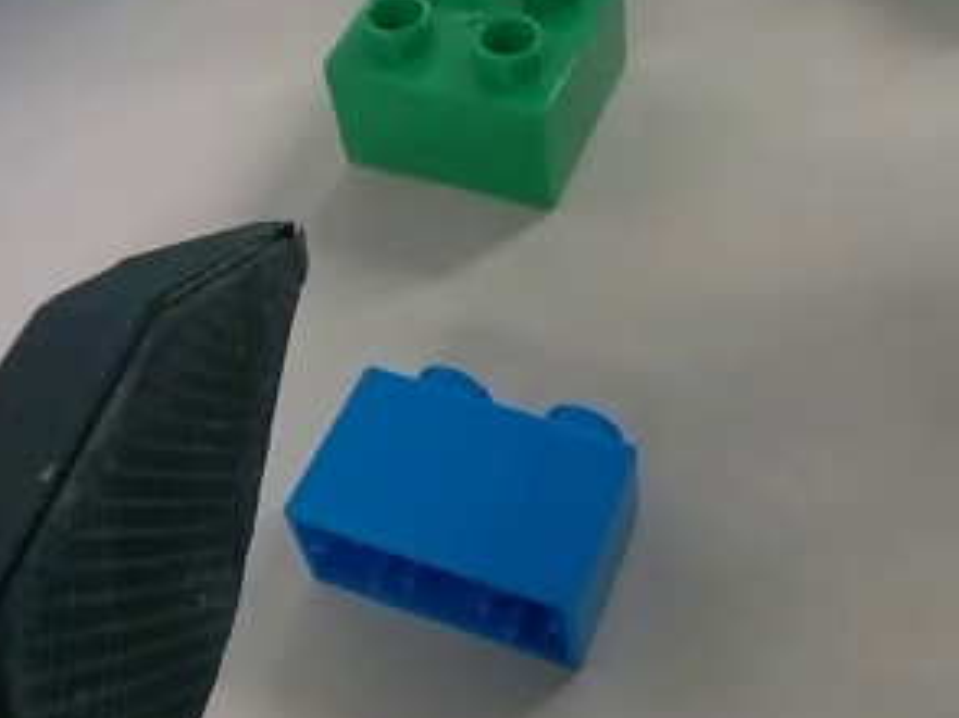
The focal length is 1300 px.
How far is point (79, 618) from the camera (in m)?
0.064
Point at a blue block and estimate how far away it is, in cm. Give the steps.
Pixel: (468, 514)
Edges: (424, 615), (499, 403)
Size in the image = √((499 - 424)² + (615 - 403)²) = 225 px
Actual size ≈ 2.3 cm
Depth = focal length × actual size / size in the image = 1300 × 2.3 / 225 = 13.3 cm
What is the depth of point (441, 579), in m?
0.129
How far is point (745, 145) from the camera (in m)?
0.183
